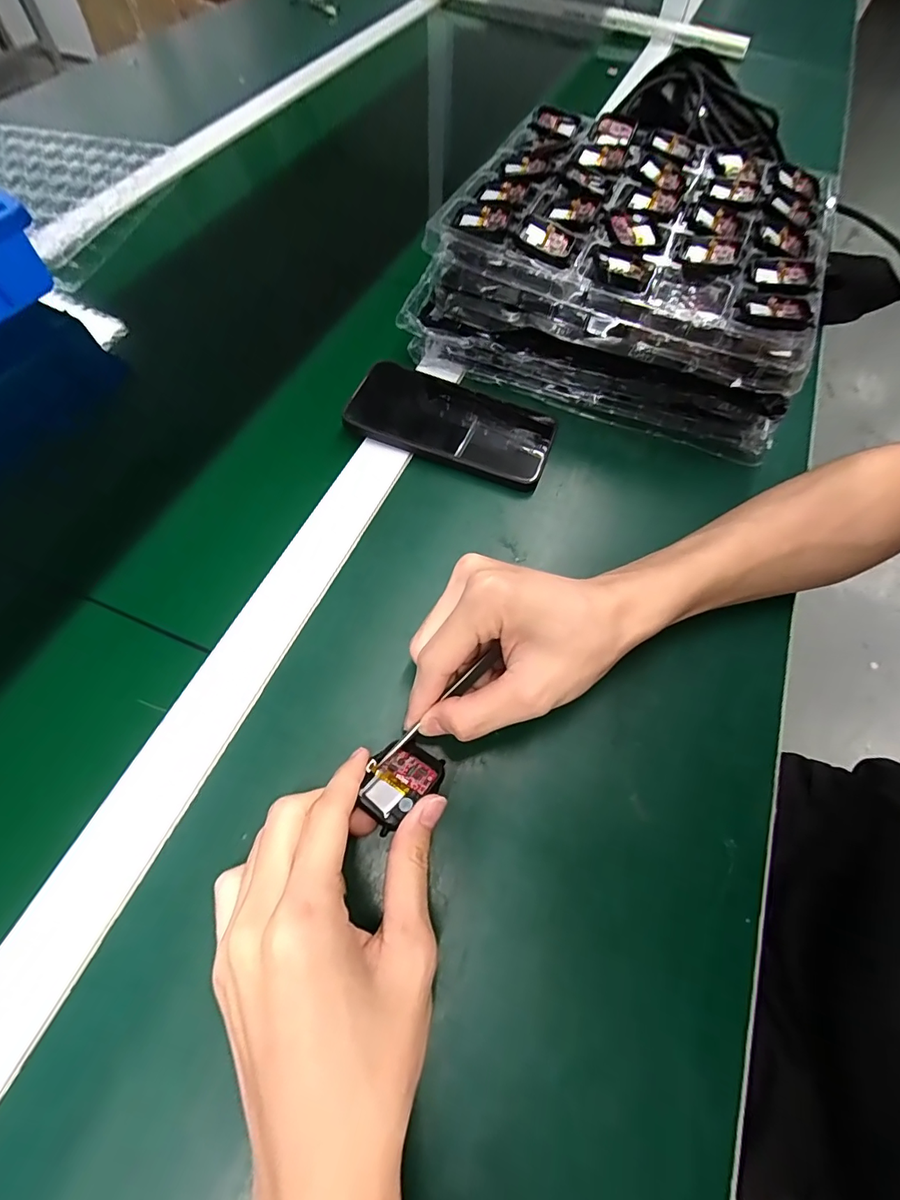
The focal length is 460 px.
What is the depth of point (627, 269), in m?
0.363
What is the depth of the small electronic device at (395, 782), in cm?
25.1
